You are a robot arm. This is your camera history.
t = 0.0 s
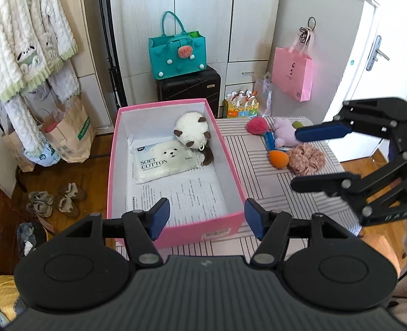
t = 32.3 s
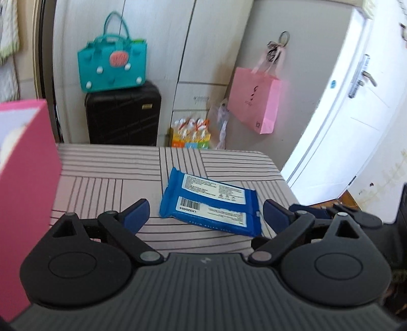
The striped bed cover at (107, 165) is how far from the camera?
roughly 25.6 cm
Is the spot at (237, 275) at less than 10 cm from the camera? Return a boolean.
true
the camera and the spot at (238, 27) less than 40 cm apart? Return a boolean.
false
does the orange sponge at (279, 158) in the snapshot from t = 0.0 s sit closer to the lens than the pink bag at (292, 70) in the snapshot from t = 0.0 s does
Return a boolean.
true
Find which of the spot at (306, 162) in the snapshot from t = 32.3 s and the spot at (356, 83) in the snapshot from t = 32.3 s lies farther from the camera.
the spot at (306, 162) in the snapshot from t = 32.3 s
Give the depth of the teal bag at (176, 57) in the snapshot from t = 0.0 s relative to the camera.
roughly 87.9 cm
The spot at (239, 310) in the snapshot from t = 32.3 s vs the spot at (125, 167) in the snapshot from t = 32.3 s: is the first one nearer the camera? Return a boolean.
true
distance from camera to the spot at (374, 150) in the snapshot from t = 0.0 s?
roughly 131.1 cm
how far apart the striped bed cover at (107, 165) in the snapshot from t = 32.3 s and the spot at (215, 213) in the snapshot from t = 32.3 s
roughly 17.1 cm
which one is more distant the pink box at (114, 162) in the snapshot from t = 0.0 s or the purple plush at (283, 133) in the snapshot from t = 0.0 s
the purple plush
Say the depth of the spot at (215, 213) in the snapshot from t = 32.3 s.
roughly 22.8 cm
